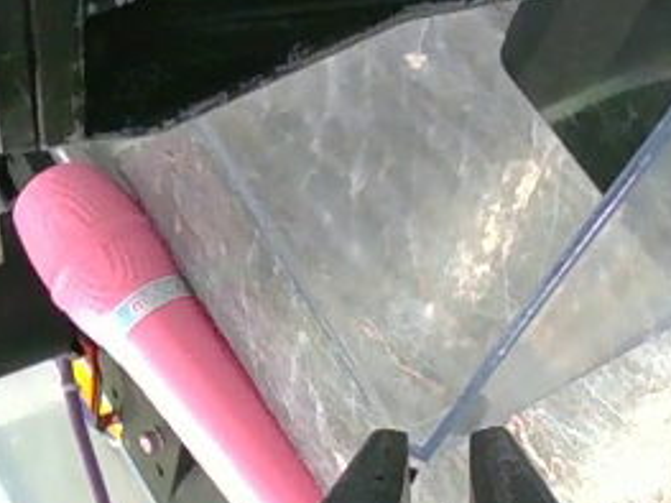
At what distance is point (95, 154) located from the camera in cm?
41.8

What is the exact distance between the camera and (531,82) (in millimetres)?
193

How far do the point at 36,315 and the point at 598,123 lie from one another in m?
0.311

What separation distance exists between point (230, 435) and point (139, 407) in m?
0.098

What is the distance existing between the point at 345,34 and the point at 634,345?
0.260ft

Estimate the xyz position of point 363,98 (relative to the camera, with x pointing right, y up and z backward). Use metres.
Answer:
(0.007, 0.034, -0.250)

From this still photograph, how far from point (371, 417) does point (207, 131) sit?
0.317 feet

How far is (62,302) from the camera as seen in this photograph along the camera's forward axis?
393mm

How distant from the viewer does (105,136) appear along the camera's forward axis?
14.1 centimetres

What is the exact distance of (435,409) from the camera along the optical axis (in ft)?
0.877

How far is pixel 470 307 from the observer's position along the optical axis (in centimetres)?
24.0

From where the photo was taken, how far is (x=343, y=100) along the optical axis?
25.7 centimetres

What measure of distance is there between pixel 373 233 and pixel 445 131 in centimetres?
4.5

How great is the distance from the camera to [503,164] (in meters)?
0.213

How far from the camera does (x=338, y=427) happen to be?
1.043 feet

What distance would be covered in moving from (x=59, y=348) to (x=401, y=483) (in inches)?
13.94

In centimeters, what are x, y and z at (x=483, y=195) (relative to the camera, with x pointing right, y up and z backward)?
(3.0, 1.1, -22.1)

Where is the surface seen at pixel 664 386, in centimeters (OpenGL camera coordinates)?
(6.0, -2.4, -19.3)
